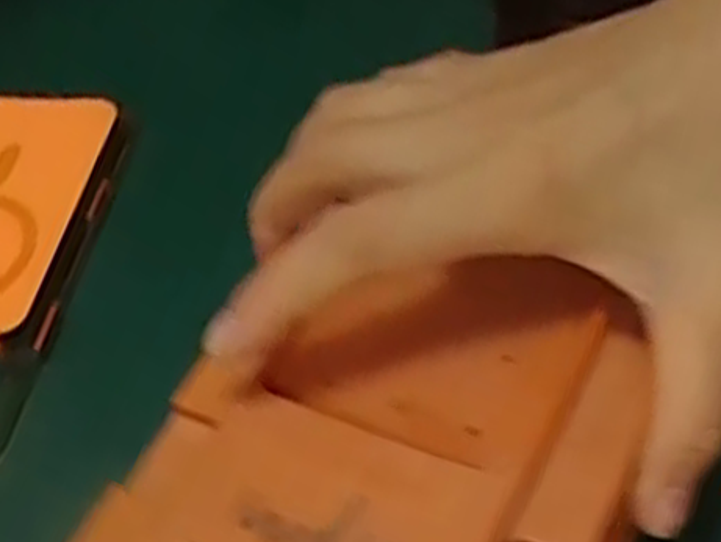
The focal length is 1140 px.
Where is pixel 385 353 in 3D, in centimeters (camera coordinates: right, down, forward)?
(0.6, 2.1, 28.8)

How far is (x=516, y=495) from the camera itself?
25.5 cm

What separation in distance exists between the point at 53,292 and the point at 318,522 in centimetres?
18.8

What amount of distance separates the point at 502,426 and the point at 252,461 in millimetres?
60

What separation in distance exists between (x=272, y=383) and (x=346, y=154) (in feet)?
0.198

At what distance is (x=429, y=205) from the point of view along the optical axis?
0.871ft

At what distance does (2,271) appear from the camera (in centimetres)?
41.3

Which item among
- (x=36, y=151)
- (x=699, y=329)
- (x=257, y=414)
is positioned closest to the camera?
(x=699, y=329)

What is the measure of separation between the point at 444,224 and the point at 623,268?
43 mm

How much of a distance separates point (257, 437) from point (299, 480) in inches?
0.66

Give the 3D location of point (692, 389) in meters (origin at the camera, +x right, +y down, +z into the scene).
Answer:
(0.077, 0.027, 0.257)

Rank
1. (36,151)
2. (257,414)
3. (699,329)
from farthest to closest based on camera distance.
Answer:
1. (36,151)
2. (257,414)
3. (699,329)

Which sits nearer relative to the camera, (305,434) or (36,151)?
(305,434)

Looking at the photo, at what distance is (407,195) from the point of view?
0.266 meters

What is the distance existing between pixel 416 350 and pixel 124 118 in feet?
0.731

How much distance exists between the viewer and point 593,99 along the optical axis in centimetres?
26.7

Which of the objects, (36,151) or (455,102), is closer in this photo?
(455,102)

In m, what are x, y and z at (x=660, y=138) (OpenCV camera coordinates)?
(0.069, -0.031, 0.258)

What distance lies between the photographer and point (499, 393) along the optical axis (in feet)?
0.891

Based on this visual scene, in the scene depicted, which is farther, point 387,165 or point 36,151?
point 36,151

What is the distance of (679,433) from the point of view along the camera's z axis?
25.9 centimetres

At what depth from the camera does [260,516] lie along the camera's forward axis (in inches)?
10.36

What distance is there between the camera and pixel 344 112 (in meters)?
0.304
